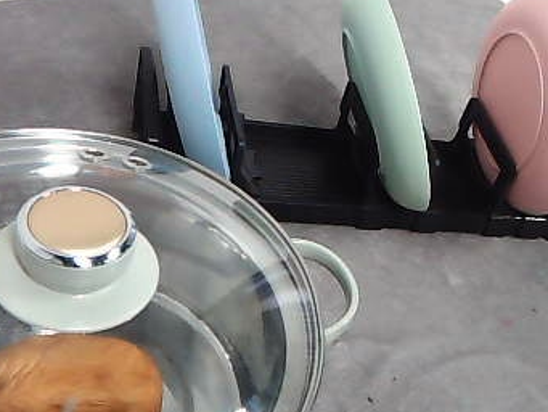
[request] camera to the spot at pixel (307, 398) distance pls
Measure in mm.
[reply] about 342 millimetres
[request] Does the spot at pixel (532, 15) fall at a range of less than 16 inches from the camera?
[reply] nope
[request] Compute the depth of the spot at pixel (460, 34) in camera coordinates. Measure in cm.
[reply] about 99.2 centimetres
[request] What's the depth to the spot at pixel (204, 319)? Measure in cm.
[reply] about 46.4 centimetres
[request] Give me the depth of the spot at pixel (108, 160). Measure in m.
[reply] about 0.424 metres
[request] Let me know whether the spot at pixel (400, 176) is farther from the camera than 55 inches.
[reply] nope
